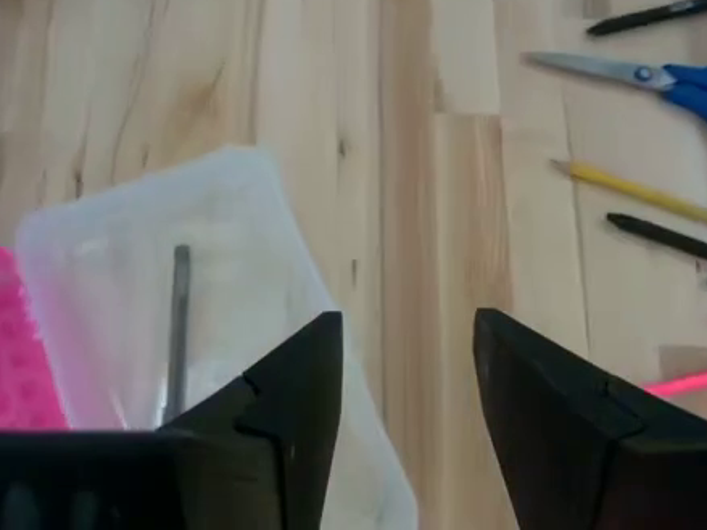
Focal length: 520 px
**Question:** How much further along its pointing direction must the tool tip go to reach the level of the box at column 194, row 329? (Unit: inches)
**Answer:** 6.0

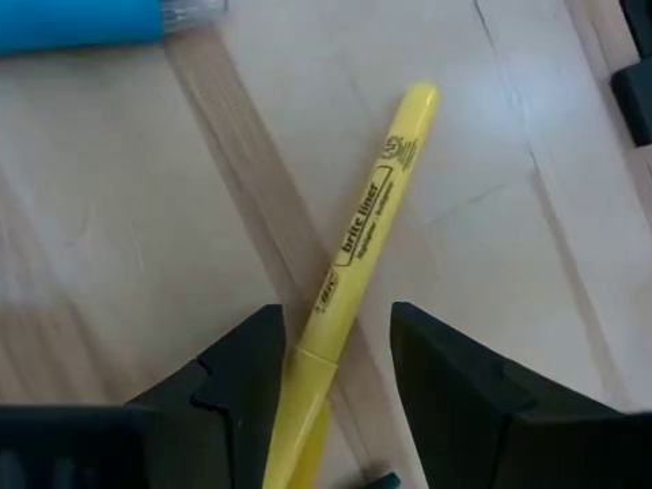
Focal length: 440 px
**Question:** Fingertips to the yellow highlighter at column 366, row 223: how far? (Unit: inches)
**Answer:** 1.1

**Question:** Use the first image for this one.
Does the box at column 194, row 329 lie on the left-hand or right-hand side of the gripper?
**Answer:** left

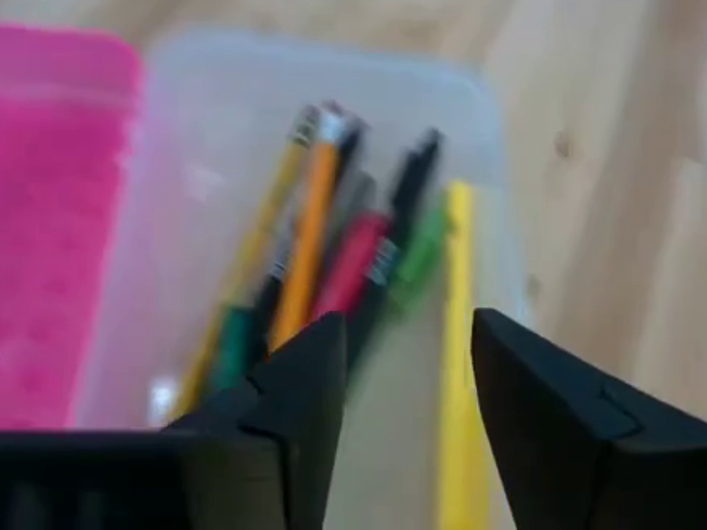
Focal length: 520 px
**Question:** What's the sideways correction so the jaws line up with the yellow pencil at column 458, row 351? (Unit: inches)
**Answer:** right: 0.9

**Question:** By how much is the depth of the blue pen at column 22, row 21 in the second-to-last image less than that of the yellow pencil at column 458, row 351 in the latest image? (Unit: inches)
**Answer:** 4.0

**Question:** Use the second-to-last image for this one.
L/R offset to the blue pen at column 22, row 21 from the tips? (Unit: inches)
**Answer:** left: 2.5

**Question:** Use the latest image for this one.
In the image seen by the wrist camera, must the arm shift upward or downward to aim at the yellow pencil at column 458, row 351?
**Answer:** down

